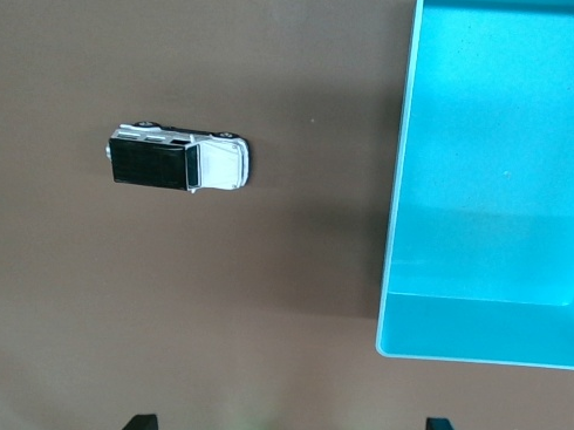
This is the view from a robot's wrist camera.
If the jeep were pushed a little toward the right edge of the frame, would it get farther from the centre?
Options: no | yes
no
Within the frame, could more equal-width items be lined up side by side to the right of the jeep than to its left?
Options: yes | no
yes
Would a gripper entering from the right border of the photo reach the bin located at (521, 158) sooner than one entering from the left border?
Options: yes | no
yes
